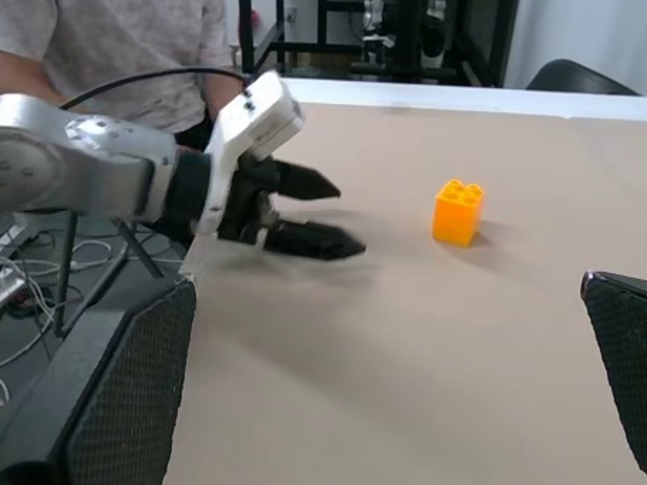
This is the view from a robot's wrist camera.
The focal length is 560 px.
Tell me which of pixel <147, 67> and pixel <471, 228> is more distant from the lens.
My answer is pixel <147, 67>.
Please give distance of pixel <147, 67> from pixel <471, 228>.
Roughly 84.1 cm.
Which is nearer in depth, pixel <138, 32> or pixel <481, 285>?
Pixel <481, 285> is nearer.
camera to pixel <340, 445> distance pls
It's 27.8 cm away.
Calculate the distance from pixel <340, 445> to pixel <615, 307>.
Around 21.2 cm.
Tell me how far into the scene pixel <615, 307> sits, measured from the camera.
The camera is 9.0 cm from pixel <615, 307>.
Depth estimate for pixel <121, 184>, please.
Maybe 35.5 cm.
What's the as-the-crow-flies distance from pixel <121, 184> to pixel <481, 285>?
Straight line: 25.0 cm.
